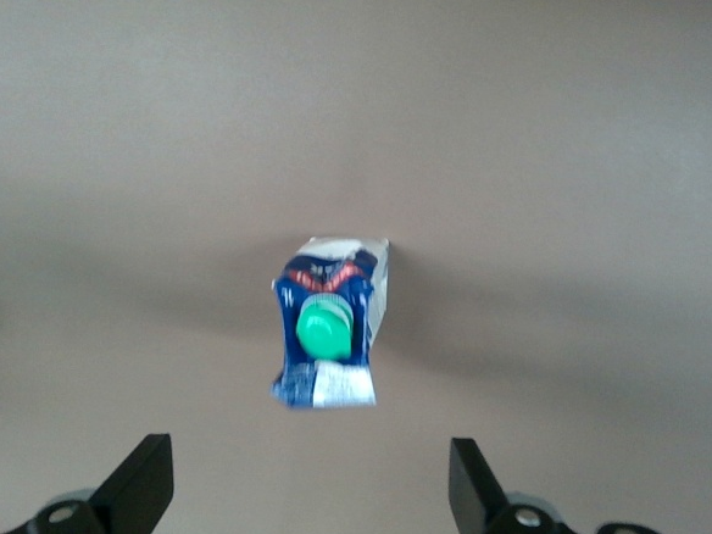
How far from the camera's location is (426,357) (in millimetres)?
463

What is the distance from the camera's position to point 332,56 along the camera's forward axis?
1.355ft

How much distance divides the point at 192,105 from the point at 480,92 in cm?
25.9

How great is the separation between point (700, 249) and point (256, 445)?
18.43 inches

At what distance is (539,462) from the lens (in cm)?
47.5

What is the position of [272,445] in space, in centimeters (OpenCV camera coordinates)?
(-9.0, 19.3, 50.1)

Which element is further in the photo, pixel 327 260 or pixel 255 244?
pixel 255 244

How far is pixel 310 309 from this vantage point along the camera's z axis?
0.263 metres

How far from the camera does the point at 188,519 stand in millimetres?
532

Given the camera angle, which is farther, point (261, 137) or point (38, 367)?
point (38, 367)

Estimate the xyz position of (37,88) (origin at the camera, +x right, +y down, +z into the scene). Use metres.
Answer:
(-0.304, -0.170, 0.444)

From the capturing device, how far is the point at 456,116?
0.414 metres

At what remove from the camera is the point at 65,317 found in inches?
19.37

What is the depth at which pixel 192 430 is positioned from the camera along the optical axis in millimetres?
506

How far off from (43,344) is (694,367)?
659 millimetres

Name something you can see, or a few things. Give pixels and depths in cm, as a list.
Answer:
- milk (329, 324): 26.0 cm

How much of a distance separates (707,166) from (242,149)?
1.329 ft
